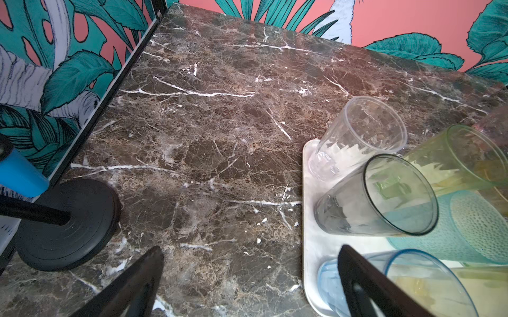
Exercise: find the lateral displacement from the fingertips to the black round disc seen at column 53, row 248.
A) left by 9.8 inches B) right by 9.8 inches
A

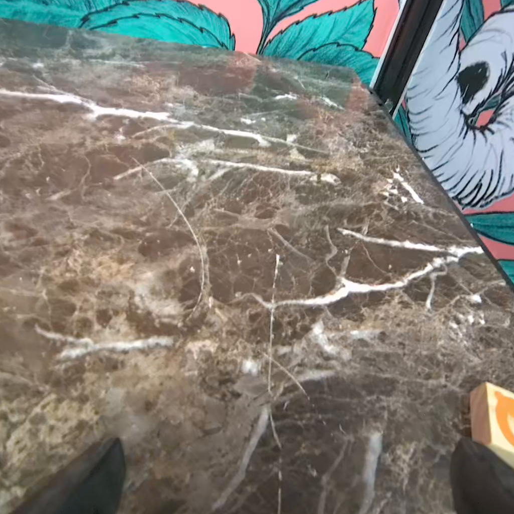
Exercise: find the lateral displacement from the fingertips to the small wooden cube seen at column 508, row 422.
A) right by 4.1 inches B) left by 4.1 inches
A

